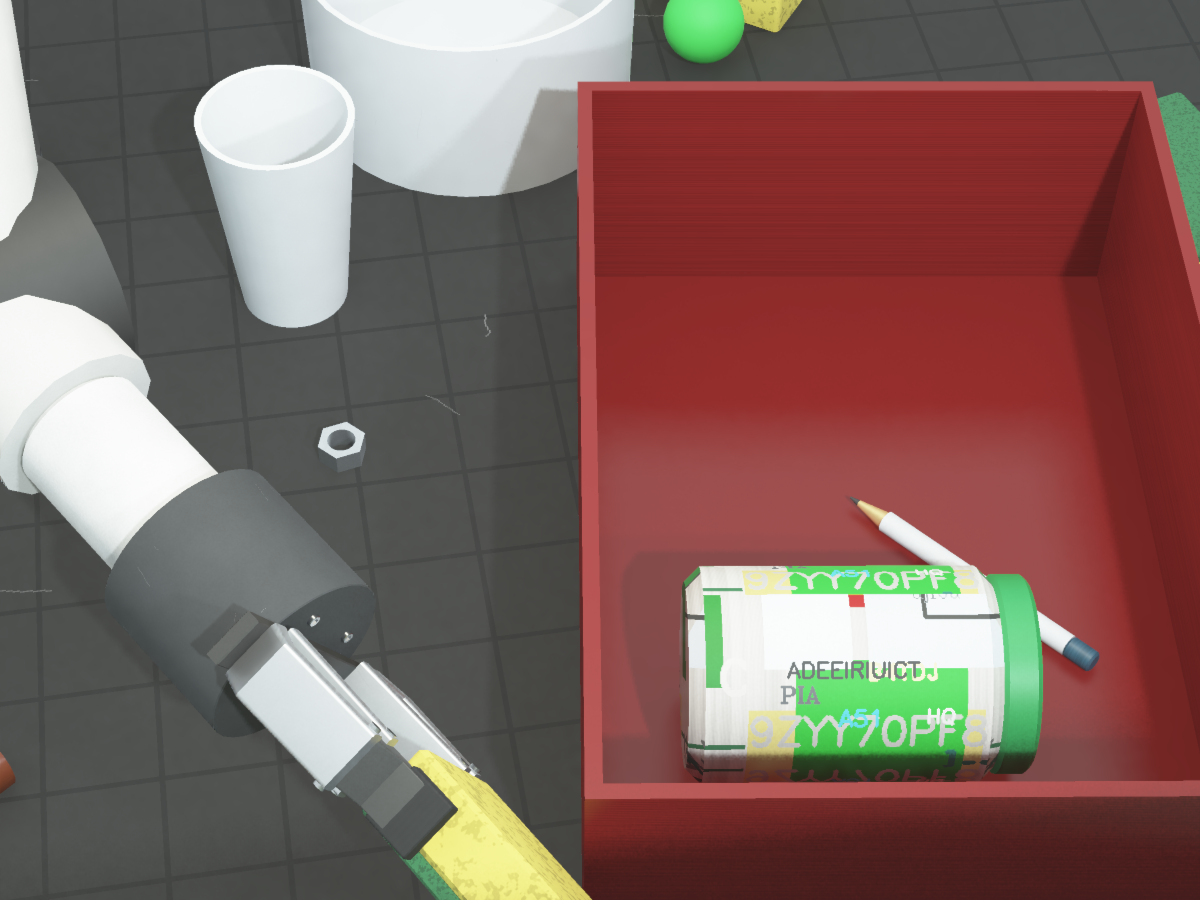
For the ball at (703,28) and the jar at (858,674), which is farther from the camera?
The ball lies farther out.
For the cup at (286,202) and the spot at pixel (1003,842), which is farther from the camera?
The cup at (286,202) lies farther out.
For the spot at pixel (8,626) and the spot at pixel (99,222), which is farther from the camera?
The spot at pixel (99,222) lies farther out.
